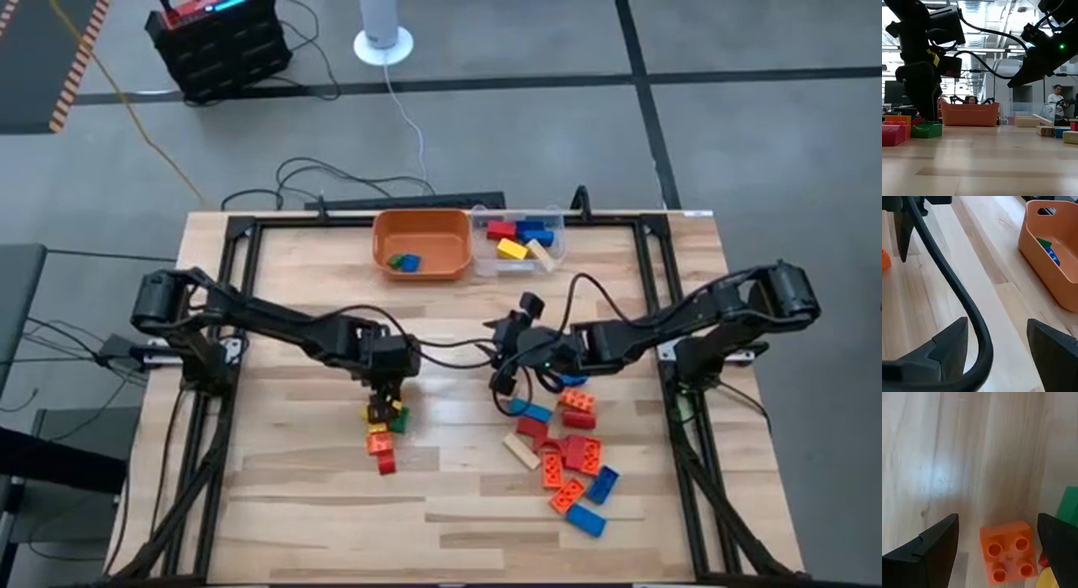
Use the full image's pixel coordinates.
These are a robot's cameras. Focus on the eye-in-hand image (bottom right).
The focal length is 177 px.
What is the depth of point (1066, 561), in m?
0.076
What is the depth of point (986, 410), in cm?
11.9
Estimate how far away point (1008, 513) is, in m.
0.125
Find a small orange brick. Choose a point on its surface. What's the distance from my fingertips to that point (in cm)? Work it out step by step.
Where the fingertips would meet: pixel (998, 522), depth ≈ 11.0 cm
Small orange brick: pixel (1008, 558), depth ≈ 10.7 cm
Forward = object depth - fingertip depth = 10.7 - 11.0 = -0.3 cm
Right of the fingertips ≈ 0.6 cm
Down from the fingertips ≈ 2.2 cm
Straight-line distance = sqrt(forward^2 + right^2 + down^2) = sqrt((-0.3)^2 + 0.6^2 + 2.2^2) = 2.3 cm
